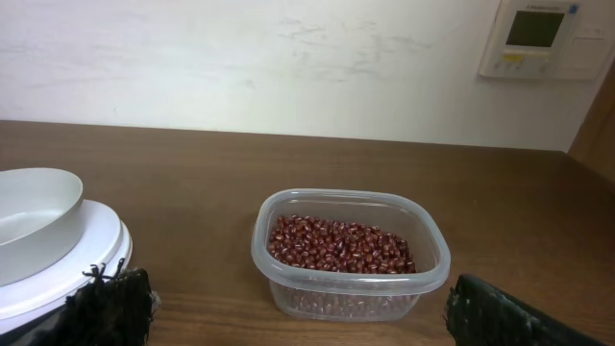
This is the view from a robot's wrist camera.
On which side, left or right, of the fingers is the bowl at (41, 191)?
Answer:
left
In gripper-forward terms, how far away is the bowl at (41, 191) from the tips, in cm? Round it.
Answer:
19cm
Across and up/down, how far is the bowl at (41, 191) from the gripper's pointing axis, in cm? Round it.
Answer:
left by 26cm, down by 7cm
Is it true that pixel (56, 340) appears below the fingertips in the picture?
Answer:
yes
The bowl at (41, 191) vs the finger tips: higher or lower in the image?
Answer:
higher
